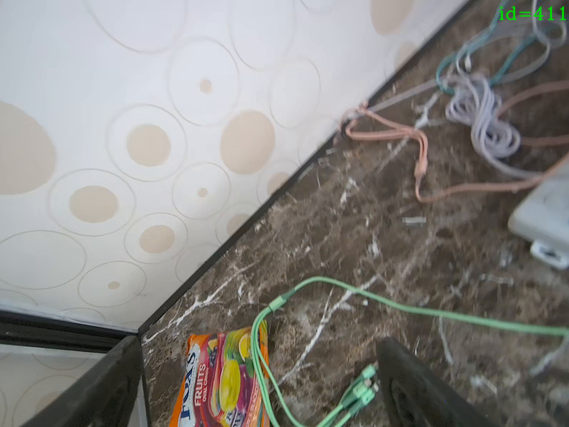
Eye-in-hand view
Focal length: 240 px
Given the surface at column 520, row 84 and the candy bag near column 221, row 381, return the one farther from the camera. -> surface at column 520, row 84
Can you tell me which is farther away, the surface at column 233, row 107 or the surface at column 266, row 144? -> surface at column 266, row 144
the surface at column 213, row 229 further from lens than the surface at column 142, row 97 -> yes
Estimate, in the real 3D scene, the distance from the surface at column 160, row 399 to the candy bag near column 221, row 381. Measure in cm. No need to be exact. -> 15
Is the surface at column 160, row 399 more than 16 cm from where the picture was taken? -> yes
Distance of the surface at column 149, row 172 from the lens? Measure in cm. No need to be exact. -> 34
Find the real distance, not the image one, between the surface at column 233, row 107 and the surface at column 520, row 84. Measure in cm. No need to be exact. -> 39
